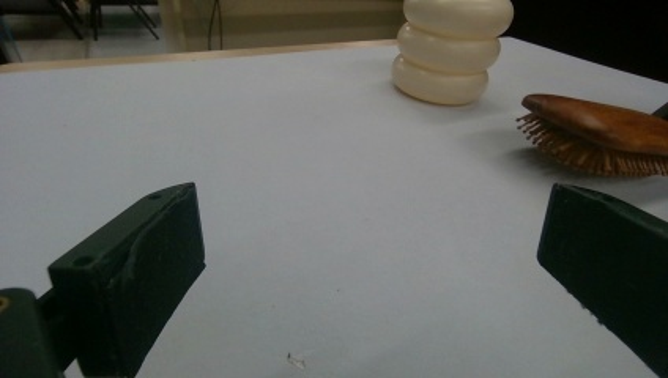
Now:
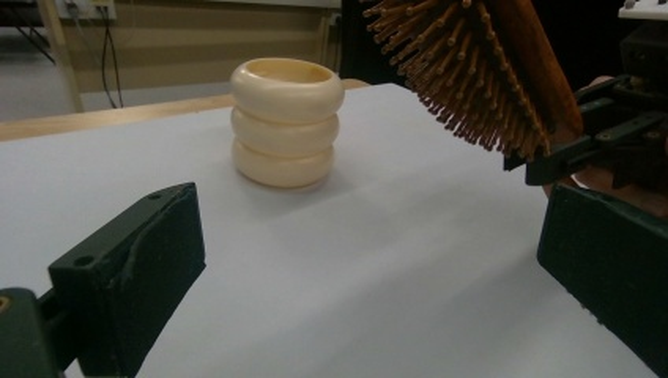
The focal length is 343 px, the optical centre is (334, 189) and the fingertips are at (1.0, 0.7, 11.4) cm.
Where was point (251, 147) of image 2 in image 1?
[415, 62]
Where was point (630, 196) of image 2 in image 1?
out of view
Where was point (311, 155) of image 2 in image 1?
[472, 73]
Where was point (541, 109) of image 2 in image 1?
out of view
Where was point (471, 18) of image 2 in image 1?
out of view
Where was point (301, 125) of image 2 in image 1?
[469, 40]
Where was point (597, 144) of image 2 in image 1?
out of view
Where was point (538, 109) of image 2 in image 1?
out of view
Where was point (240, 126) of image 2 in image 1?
[406, 44]
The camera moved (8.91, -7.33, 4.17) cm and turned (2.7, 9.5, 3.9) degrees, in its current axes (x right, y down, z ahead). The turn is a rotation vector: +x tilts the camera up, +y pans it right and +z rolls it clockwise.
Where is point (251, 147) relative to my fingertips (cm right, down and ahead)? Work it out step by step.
Match in image 1: (415, 62)
Lens distortion: small
With the camera's turn undone = (415, 62) rotated by (-2.7, -9.5, -3.9) degrees = (348, 80)
Disparity in x = 348 - 251 = 97 px
Pixels from centre = 348 - 334 = 14 px
Depth = (focal length * move right - pixels from centre * move ahead) / disparity = (343 * 8.91 - 14 * 4.17) / 97 = (3056.13 - 58.38) / 97 = 2997.75 / 97 = 30.9 cm
Right of the camera = (x - centre x) * depth / focal length = (251 - 334) * 30.9 / 343 = -7.5 cm
Down from the camera = (y - centre y) * depth / focal length = (147 - 189) * 30.9 / 343 = -3.8 cm
From the fingertips = (right, down, depth) - fingertips = (-7.5, -3.8, 30.9) - (1.0, 0.7, 11.4) = (-8.5, -4.5, 19.5) cm
Between the fingers? no
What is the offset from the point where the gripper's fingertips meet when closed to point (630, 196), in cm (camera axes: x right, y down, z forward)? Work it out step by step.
Match in image 1: out of view, so can't triangulate
Depth ≈ 22.9 cm
Right of the camera ≈ 20.0 cm
Down from the camera ≈ 0.5 cm
From the fingertips = (right, down, depth) - fingertips = (20.0, 0.5, 22.9) - (1.0, 0.7, 11.4) = (19.0, -0.2, 11.5) cm
Between the fingers? no
